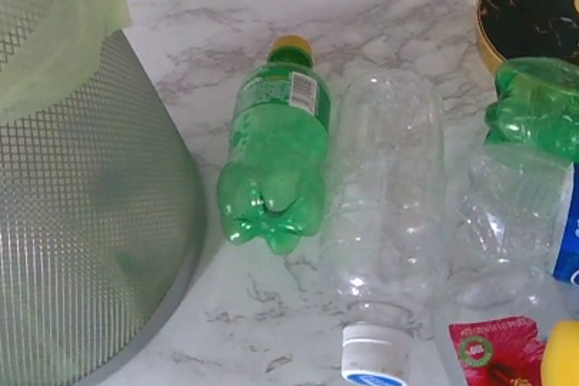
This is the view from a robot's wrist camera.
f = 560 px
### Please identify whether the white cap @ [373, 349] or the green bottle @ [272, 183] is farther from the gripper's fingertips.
green bottle

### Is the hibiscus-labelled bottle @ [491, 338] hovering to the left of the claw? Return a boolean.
False

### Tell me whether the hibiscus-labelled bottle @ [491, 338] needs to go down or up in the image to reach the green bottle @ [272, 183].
up

